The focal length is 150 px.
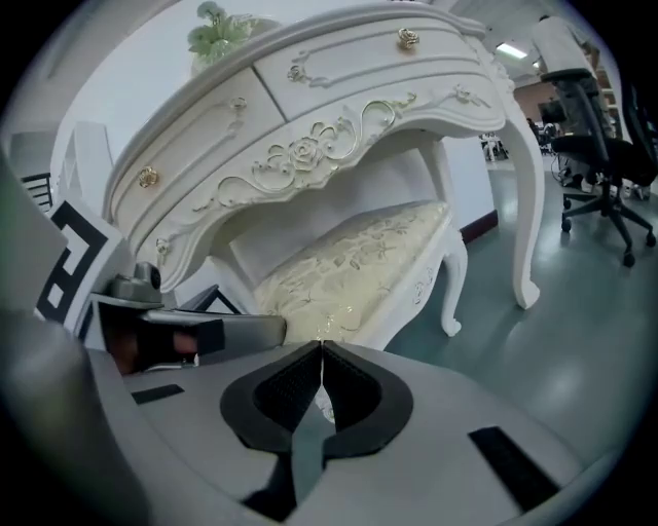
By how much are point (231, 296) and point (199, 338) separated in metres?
0.752

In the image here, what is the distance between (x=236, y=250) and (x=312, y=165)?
584 mm

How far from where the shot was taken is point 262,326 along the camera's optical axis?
0.109 metres

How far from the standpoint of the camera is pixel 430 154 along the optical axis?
1.424 feet

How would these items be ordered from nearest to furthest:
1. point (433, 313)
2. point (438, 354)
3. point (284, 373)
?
point (284, 373) < point (438, 354) < point (433, 313)

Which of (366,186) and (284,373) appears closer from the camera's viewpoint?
(284,373)

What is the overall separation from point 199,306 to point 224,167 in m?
0.595

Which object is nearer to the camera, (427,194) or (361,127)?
(361,127)

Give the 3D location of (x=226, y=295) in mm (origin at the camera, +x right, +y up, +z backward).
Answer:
(-498, -163, -686)

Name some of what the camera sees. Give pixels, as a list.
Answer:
- white table leg (529,237)

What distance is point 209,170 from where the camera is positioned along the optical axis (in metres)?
0.159

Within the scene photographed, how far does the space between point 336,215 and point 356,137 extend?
1.471 ft

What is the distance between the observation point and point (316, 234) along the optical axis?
2.060ft

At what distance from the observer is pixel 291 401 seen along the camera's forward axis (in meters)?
0.070

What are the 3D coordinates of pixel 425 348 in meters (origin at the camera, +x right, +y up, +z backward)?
(0.308, -0.273, -0.410)

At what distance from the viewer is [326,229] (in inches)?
24.53

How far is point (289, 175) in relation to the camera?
0.171 meters

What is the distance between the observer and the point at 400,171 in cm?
54.3
